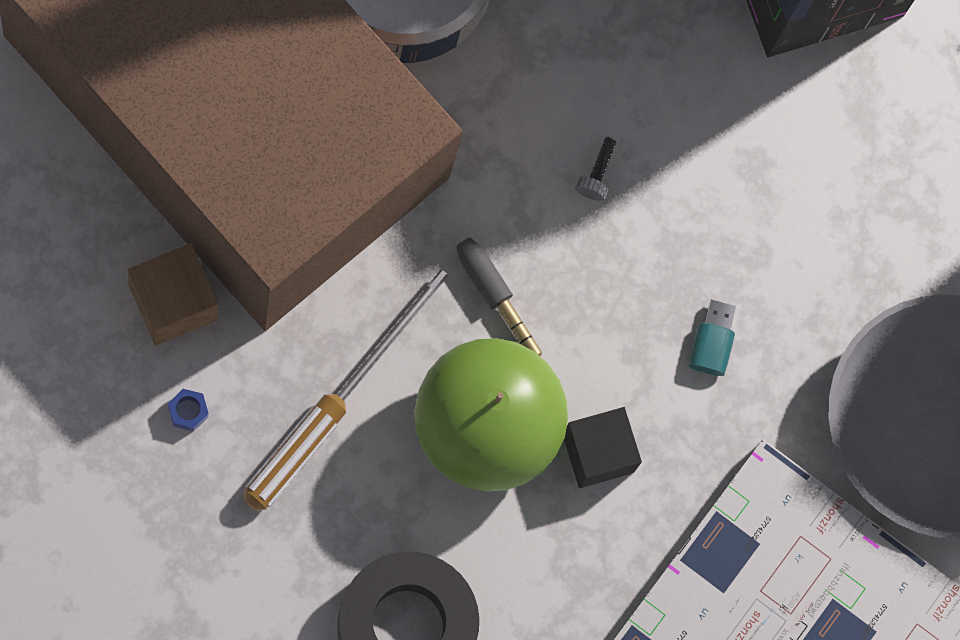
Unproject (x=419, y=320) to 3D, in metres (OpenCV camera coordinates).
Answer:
(-0.027, 0.000, 1.442)

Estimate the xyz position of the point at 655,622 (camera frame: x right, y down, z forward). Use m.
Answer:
(0.077, 0.132, 1.404)

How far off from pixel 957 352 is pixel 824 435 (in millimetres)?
72

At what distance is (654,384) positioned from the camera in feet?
4.74

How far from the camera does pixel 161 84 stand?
1376 millimetres

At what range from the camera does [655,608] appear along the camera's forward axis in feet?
4.61

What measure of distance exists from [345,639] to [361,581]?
0.03 meters

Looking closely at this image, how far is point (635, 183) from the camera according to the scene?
1466mm

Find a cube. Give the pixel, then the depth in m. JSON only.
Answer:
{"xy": [602, 447], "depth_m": 1.409}

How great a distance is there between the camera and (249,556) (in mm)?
1410

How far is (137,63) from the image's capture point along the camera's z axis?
4.520 feet

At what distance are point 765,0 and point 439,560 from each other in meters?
0.30

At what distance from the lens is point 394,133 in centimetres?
138.1

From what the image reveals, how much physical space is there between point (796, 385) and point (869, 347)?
38mm

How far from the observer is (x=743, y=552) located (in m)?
1.41

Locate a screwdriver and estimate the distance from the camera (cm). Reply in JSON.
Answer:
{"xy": [322, 419], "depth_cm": 141.3}
